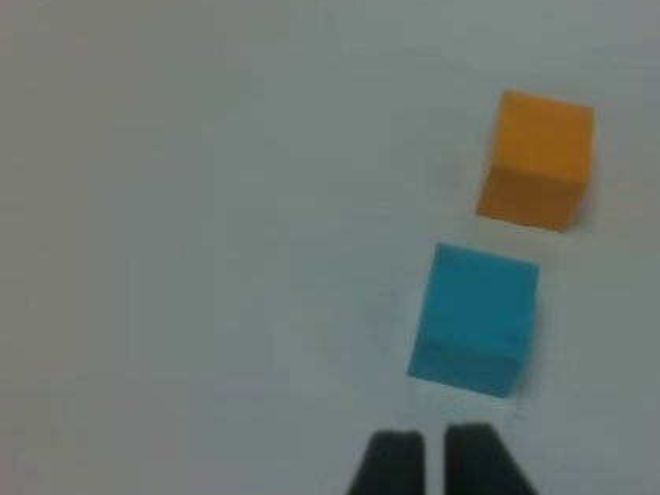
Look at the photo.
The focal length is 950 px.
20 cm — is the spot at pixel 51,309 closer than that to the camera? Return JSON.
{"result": false}
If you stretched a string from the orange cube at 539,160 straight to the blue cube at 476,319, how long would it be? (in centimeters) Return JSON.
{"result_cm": 7.8}
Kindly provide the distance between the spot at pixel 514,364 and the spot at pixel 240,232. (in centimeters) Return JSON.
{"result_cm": 13.0}
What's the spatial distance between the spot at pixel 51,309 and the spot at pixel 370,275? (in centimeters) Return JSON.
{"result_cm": 12.6}
